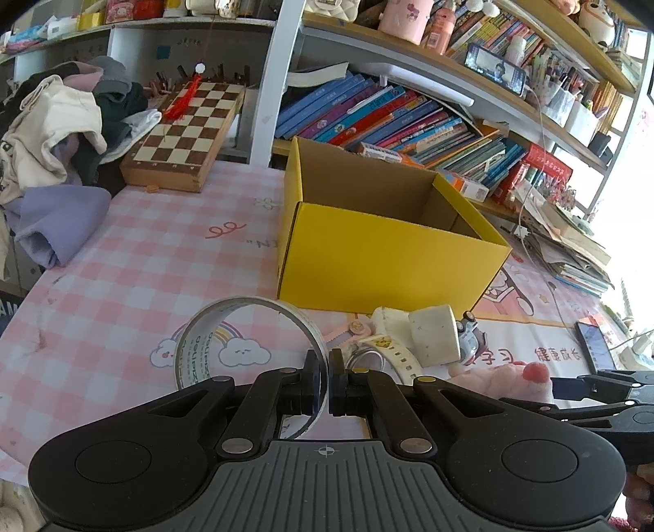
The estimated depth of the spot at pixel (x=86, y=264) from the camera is 271 mm.
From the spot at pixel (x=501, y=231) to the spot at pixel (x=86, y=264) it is 847 mm.
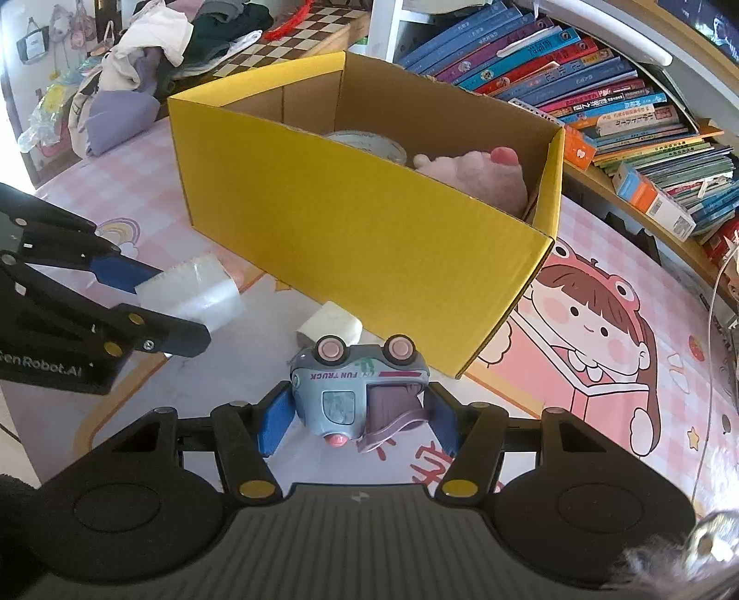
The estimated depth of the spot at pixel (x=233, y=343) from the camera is 206 mm.
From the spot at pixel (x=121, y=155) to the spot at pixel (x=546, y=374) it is 522 mm.
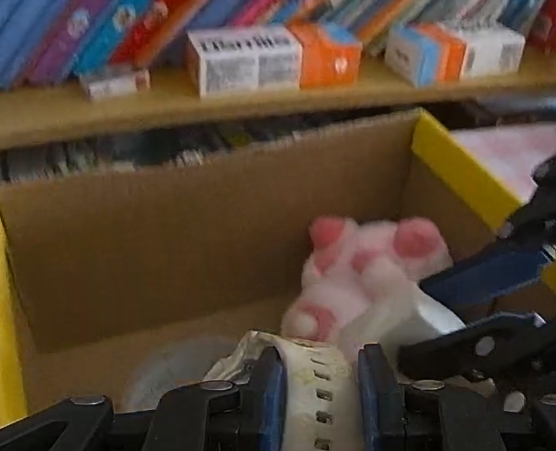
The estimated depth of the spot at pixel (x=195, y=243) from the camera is 312 mm.
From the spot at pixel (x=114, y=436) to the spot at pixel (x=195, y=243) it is 224 mm.
